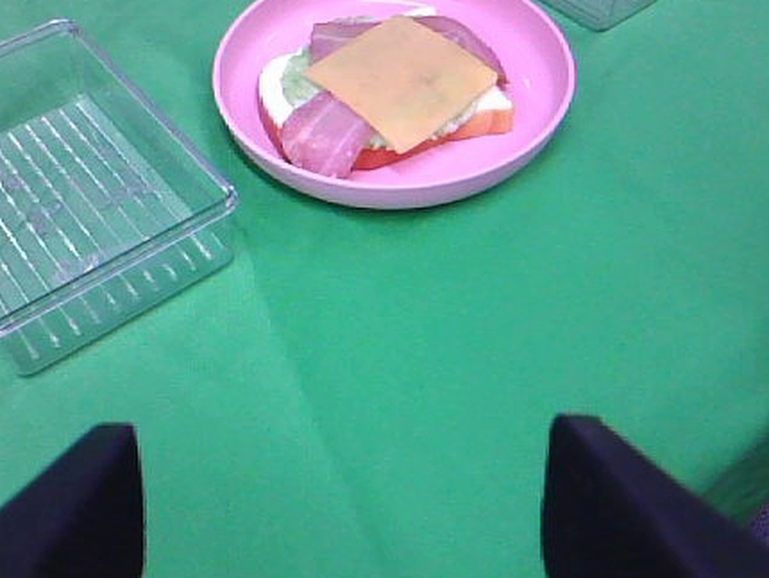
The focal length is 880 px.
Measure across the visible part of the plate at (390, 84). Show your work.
Physical size ≈ 20.8 cm
Edges: (213, 84), (574, 84)
Apparent size = 574 - 213 = 361 px
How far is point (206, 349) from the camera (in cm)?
42.8
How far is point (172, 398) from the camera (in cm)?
41.1
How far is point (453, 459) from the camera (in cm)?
38.6
